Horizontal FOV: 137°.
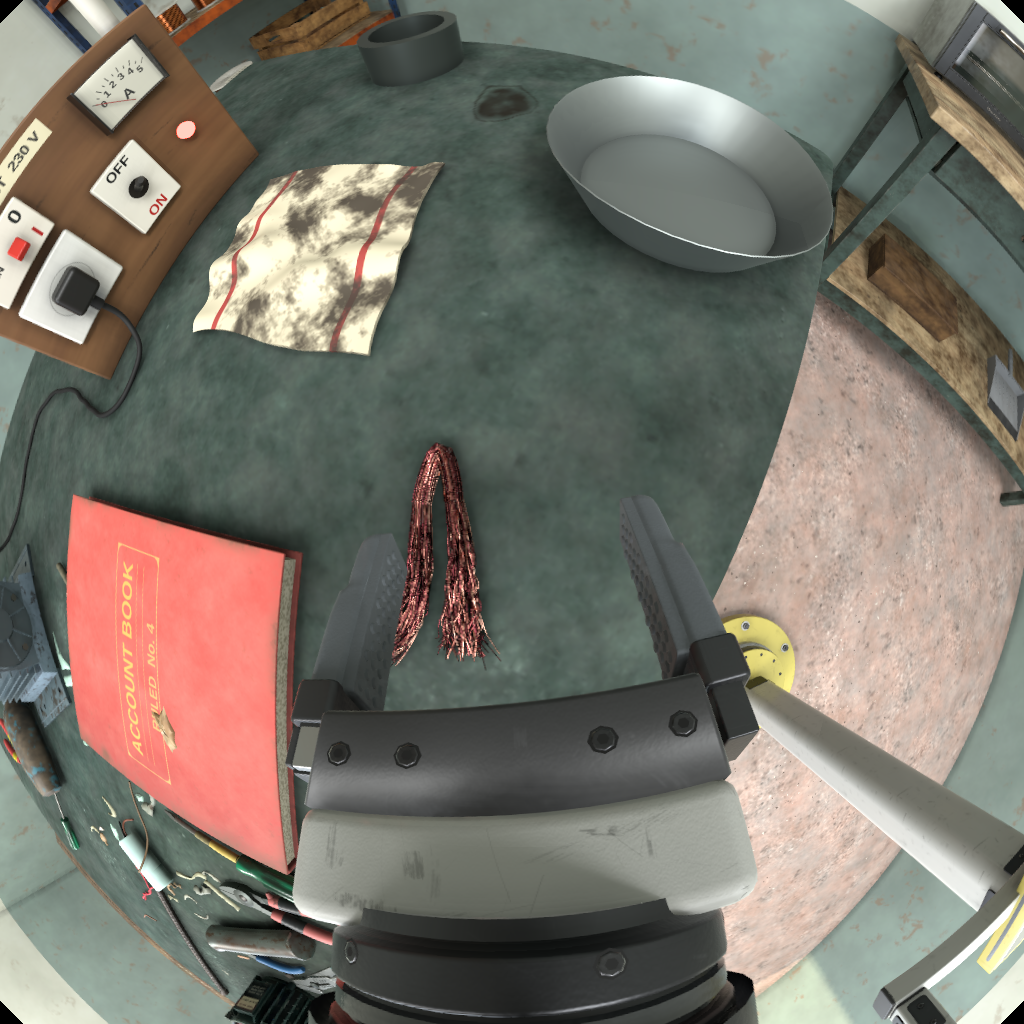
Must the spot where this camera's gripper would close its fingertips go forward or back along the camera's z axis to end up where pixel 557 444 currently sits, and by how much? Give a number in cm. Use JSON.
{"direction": "forward", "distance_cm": 12.1}

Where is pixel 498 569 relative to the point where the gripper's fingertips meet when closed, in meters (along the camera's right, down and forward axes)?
(-0.007, 0.026, 0.118)

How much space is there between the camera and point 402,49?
9.48 inches

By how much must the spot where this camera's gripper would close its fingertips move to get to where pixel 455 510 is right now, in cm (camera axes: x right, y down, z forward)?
(-3.1, -0.8, 11.3)

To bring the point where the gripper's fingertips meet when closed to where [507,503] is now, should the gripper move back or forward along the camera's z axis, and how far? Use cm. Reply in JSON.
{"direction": "forward", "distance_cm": 12.1}

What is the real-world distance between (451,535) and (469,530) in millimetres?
11

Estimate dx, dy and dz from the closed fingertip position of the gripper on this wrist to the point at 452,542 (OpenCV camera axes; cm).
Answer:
(-3.2, 1.0, 11.0)

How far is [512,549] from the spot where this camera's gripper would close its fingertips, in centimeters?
11.9

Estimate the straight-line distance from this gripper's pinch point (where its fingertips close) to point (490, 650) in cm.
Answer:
13.8

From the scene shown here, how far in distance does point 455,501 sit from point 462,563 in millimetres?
36

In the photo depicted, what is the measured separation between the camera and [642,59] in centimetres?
81.5

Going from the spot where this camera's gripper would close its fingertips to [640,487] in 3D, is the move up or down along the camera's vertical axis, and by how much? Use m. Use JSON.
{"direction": "up", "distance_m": 0.022}

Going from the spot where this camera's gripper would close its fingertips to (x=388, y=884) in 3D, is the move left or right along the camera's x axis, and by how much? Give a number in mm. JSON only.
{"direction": "left", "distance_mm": 16}

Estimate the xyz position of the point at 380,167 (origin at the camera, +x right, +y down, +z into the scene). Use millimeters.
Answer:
(-114, -299, 273)

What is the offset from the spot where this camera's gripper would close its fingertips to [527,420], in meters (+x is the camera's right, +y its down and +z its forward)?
(0.011, -0.062, 0.123)

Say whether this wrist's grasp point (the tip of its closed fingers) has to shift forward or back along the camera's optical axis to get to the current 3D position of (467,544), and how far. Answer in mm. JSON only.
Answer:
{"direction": "forward", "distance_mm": 112}

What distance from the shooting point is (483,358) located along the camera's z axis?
0.258m

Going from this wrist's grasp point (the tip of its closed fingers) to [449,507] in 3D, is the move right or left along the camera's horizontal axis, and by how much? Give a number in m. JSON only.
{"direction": "left", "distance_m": 0.034}

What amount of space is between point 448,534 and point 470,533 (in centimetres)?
1.3

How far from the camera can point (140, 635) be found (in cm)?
24.2
